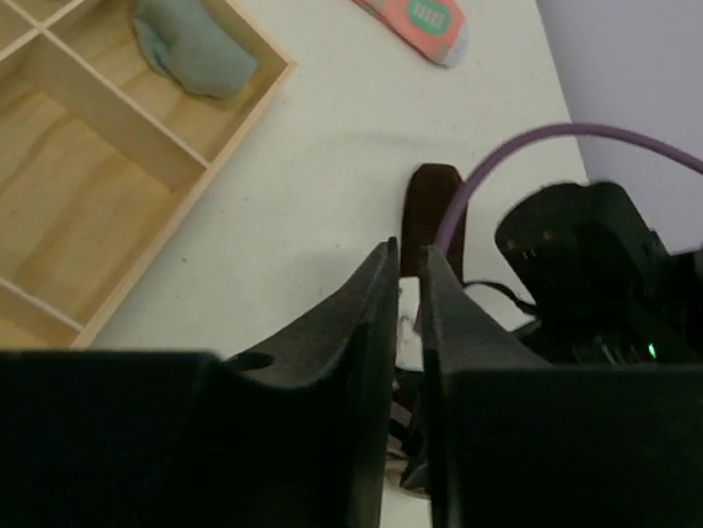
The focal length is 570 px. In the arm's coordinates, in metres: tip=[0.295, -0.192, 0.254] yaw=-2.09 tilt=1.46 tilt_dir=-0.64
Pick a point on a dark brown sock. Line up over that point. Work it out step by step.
Dark brown sock: at (435, 185)
Where the gripper would land: (80, 375)
Offset right in the picture ≈ 0.245 m
Offset up in the picture ≈ 0.215 m
Picture right, in the arm's axes = (cos(yaw), sin(yaw)) = (cos(-2.09), sin(-2.09)) = (-0.496, -0.868)
Picture up, in the arm's axes = (-sin(yaw), cos(yaw)) = (0.868, -0.496)
Move = offset right · picture right + offset up · picture up = 0.245 · (-0.496, -0.868) + 0.215 · (0.868, -0.496) = (0.065, -0.319) m
New position = tip + move = (0.295, -0.192) + (0.065, -0.319) = (0.360, -0.511) m
Length of the move = √(0.065² + (-0.319)²) = 0.326 m
Lined up before the move (within 0.02 m)? 0.326 ≥ 0.02, so no
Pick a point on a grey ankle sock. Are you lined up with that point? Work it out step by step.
Grey ankle sock: at (182, 42)
Where the gripper would land: (80, 375)
Offset right in the picture ≈ -0.014 m (measured parallel to the ground, though from here the point appears right of the landing spot)
Offset up in the picture ≈ 0.197 m
Picture right, in the arm's axes = (cos(yaw), sin(yaw)) = (cos(-2.09), sin(-2.09)) = (-0.496, -0.868)
Picture up, in the arm's axes = (-sin(yaw), cos(yaw)) = (0.868, -0.496)
Move = offset right · picture right + offset up · picture up = -0.014 · (-0.496, -0.868) + 0.197 · (0.868, -0.496) = (0.178, -0.086) m
New position = tip + move = (0.295, -0.192) + (0.178, -0.086) = (0.473, -0.278) m
Length of the move = √(0.178² + (-0.086)²) = 0.198 m
Lined up (within 0.02 m)? 0.198 ≥ 0.02, so no
